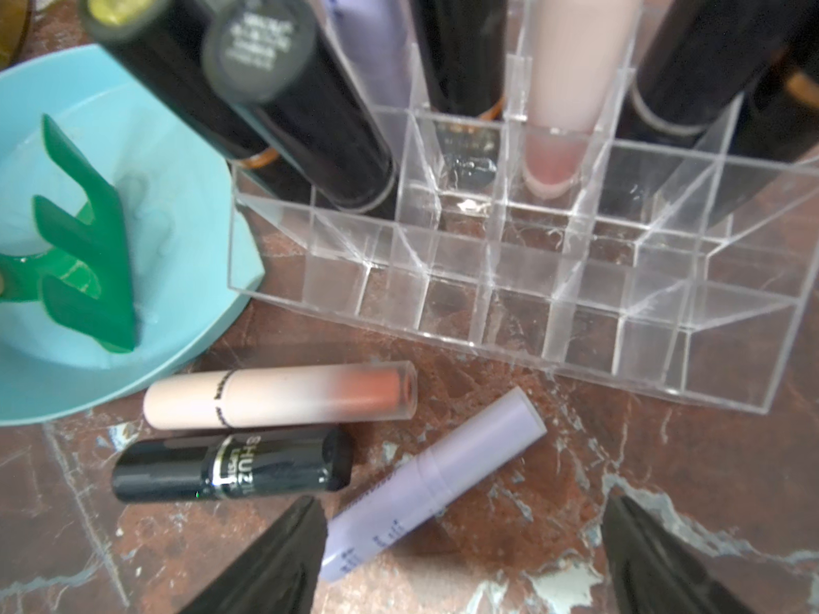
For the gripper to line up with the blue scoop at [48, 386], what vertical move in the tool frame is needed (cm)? 0.3 cm up in the wrist view.
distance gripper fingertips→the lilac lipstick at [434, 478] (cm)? I'd put it at 1.6 cm.
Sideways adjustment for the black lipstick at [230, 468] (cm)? Should be 7.4 cm to the left.
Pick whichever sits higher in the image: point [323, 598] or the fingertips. The fingertips are higher in the image.
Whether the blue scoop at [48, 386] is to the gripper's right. No
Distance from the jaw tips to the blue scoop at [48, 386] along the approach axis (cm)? About 4.5 cm along the axis.
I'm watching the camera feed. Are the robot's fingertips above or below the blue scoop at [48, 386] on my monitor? In the photo, the robot's fingertips are below the blue scoop at [48, 386].
